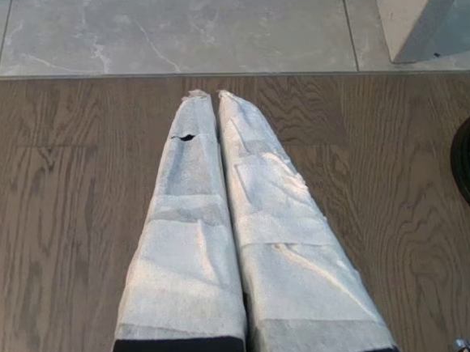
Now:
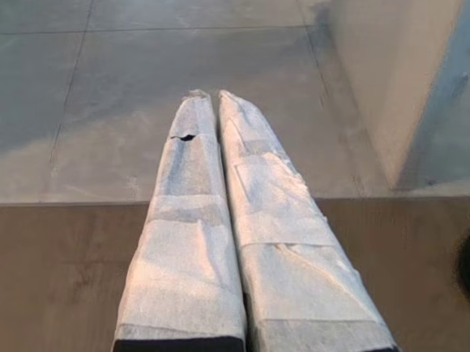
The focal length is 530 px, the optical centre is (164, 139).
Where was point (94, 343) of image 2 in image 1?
[62, 235]
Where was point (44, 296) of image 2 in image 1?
[4, 184]
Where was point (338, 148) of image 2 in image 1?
[337, 10]
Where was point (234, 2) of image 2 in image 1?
out of view
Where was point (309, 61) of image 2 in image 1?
out of view
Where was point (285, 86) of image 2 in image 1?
out of view
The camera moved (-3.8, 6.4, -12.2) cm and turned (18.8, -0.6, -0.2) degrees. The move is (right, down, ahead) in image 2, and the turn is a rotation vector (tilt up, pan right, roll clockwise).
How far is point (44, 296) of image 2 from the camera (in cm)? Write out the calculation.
In image 1: (4, 184)
Lens distortion: small
With the camera's turn undone = (4, 184) rotated by (-18.8, 0.6, 0.2) degrees = (-4, 370)
Shift in y = 370 − 296 = 74 px
Pixels from centre = 370 − 139 = 231 px
Depth = (focal length × move down − pixels from centre × move ahead) ÷ shift = (530 × 6.4 − 231 × (-12.2)) ÷ 74 = (3392 − (-2818.2)) ÷ 74 = 6210.2 ÷ 74 = 83.9 cm
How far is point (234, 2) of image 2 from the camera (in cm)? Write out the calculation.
In image 1: out of view, so can't triangulate
Estimated depth ≈ 153.6 cm
